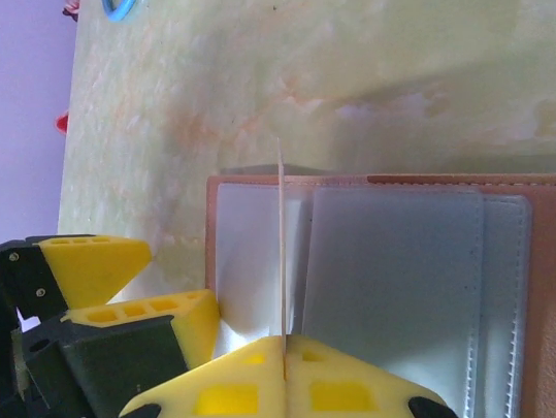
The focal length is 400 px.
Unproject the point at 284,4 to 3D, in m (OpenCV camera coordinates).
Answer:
(0.003, -0.086, 0.166)

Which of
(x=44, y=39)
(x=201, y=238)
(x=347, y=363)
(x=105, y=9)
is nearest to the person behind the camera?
(x=347, y=363)

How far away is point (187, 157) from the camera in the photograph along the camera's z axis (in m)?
0.233

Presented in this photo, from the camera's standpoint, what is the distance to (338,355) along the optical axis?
80 mm

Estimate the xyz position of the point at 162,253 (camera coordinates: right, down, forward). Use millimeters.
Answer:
(-72, 28, 252)

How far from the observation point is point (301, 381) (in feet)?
0.231

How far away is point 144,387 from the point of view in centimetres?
14.3

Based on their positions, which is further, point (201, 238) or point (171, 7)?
point (171, 7)

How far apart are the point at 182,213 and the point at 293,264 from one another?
0.363 ft

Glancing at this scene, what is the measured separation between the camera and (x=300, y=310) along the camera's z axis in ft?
0.458

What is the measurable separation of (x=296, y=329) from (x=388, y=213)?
56 millimetres

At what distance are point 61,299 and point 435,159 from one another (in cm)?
22.4

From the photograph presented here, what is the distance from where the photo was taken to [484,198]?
3.69 inches

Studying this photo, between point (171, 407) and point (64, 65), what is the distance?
0.668 m

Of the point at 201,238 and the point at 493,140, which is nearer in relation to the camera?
the point at 493,140

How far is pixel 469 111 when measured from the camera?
3.96 inches

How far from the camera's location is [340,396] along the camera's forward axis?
7.2 cm

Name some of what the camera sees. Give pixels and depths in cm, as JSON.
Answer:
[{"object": "card holder", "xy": [552, 302], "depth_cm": 8.4}]
